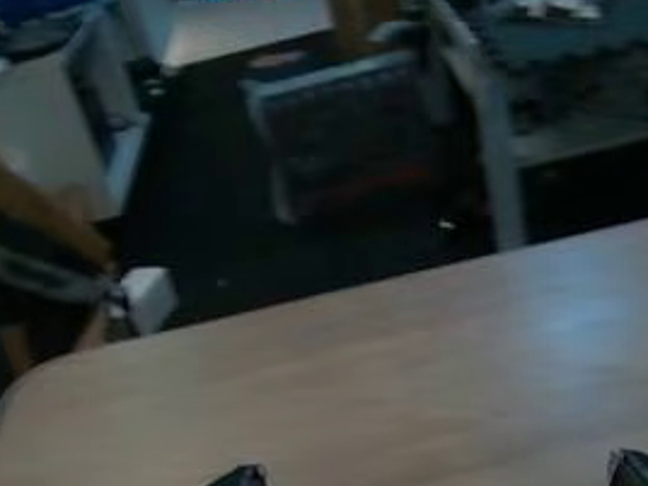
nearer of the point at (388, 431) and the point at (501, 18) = The point at (388, 431)
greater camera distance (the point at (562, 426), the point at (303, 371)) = The point at (303, 371)
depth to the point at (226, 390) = 34.9 centimetres
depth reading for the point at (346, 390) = 33.0 centimetres
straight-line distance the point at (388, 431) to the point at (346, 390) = 3.0 centimetres
